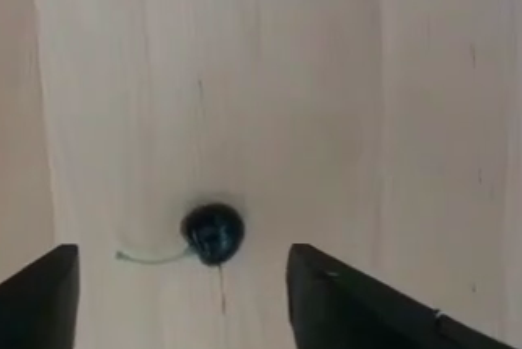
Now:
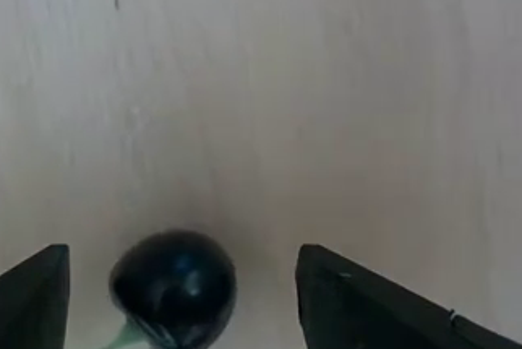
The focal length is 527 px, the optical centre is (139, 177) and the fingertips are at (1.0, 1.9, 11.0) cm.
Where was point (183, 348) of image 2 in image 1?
[214, 260]
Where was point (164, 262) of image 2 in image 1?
[209, 217]
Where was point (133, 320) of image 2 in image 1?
[192, 244]
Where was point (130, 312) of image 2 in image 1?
[190, 241]
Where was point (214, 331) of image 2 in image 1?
[231, 252]
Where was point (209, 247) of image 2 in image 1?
[232, 212]
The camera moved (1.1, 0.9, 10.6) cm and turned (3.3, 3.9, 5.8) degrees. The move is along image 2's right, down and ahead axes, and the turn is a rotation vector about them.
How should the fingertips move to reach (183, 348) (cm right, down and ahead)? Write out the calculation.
In image 1: (214, 260)
Lens distortion: small
Corrected for the turn = (214, 260) rotated by (-3.3, -3.9, -5.8) degrees = (188, 284)
Disparity in y = 284 - 348 = -64 px
Pixels from centre = 284 - 177 = 107 px
Depth = (focal length × move down - pixels from centre × move ahead) / disparity = (527 × 0.9 - 107 × 10.6) / (-64) = (474.3 - 1134.2) / (-64) = -659.9 / (-64) = 10.3 cm
Right of the camera = (x - centre x) × depth / focal length = (183 - 139) × 10.3 / 527 = 0.9 cm
Down from the camera = (y - centre y) × depth / focal length = (348 - 177) × 10.3 / 527 = 3.3 cm
From the fingertips = (right, down, depth) - fingertips = (0.9, 3.3, 10.3) - (1.0, 1.9, 11.0) = (-0.1, 1.4, -0.7) cm
Between the fingers? maybe
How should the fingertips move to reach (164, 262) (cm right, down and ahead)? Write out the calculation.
In image 1: (209, 217)
Lens distortion: small
Corrected for the turn = (209, 217) rotated by (-3.3, -3.9, -5.8) degrees = (178, 242)
Disparity in y = 242 - 262 = -20 px
Pixels from centre = 242 - 177 = 65 px
Depth = (focal length × move down - pixels from centre × move ahead) / disparity = (527 × 0.9 - 65 × 10.6) / (-20) = (474.3 - 689) / (-20) = -214.7 / (-20) = 10.7 cm
Right of the camera = (x - centre x) × depth / focal length = (164 - 139) × 10.7 / 527 = 0.5 cm
Down from the camera = (y - centre y) × depth / focal length = (262 - 177) × 10.7 / 527 = 1.7 cm
From the fingertips = (right, down, depth) - fingertips = (0.5, 1.7, 10.7) - (1.0, 1.9, 11.0) = (-0.5, -0.2, -0.3) cm
Between the fingers? yes
